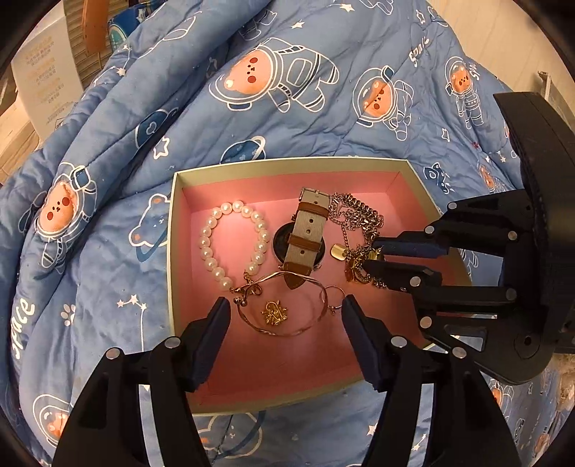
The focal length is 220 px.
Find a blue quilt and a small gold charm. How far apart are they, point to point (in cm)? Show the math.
Blue quilt: pixel (288, 89), depth: about 15.7 cm
Small gold charm: pixel (274, 313), depth: about 14.4 cm
Offset in the image plane: about 18.0 cm
Depth offset = 15.7 - 14.4 = 1.3 cm
Distance = sqrt(offset in the image plane^2 + depth offset^2) = sqrt(18.0^2 + 1.3^2) = 18.0 cm
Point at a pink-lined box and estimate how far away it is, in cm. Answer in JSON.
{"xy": [288, 166], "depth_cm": 15.6}
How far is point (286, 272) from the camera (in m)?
0.122
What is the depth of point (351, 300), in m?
0.108
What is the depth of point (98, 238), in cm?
13.8
